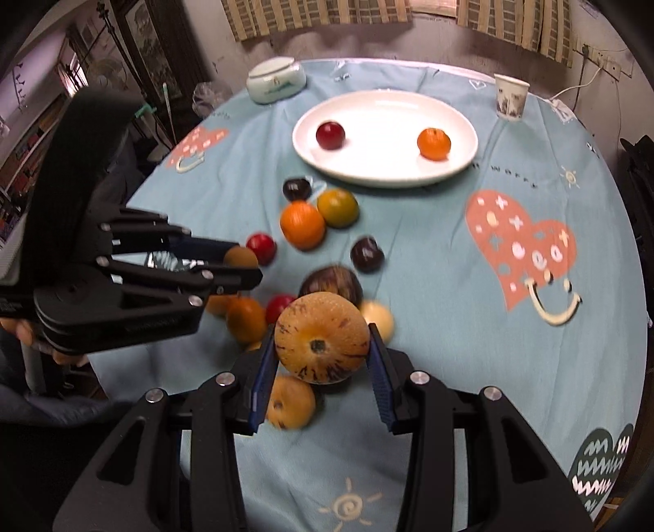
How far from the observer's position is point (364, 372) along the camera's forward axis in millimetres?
190

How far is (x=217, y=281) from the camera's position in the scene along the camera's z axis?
0.458 ft

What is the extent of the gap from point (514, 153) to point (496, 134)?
0.051 metres

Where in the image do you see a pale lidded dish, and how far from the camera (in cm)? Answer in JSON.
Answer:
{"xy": [276, 80], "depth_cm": 40.8}

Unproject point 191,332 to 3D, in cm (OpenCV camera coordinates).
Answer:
(-6.6, 3.2, 11.0)

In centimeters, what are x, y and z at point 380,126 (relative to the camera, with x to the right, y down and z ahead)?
(8.6, -21.3, 33.2)

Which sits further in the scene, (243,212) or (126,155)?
(126,155)

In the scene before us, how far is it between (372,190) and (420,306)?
14.0 centimetres

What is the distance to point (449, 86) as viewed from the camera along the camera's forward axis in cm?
38.1

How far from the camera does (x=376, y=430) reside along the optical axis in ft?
0.538

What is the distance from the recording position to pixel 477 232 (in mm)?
223

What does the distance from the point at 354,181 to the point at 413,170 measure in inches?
3.11

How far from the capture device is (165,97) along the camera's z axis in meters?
1.153

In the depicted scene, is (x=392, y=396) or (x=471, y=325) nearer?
(x=392, y=396)

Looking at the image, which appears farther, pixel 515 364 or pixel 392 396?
pixel 515 364

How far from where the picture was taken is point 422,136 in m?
0.263

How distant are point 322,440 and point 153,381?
0.192 m

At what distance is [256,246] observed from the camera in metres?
0.240

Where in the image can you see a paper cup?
(510, 97)
